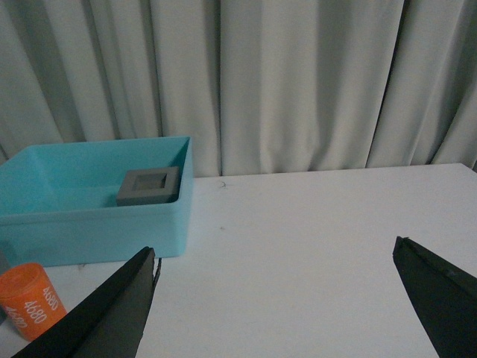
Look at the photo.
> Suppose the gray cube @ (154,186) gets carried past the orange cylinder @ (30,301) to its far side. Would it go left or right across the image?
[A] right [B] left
B
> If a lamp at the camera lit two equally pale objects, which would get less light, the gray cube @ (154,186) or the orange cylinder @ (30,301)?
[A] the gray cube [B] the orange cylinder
A
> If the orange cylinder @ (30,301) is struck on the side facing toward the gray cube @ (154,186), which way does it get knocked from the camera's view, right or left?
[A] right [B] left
B
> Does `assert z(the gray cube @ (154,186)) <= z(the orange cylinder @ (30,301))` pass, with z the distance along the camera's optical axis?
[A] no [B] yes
A
